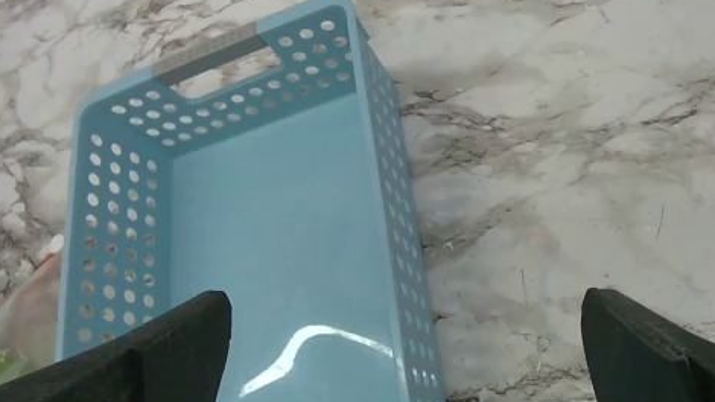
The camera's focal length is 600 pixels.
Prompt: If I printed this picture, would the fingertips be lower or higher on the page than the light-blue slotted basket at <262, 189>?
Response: lower

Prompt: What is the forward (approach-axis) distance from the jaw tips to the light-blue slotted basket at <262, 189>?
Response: 21.5 centimeters

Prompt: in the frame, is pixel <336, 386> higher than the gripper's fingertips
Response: no

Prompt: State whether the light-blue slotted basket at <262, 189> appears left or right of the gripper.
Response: left

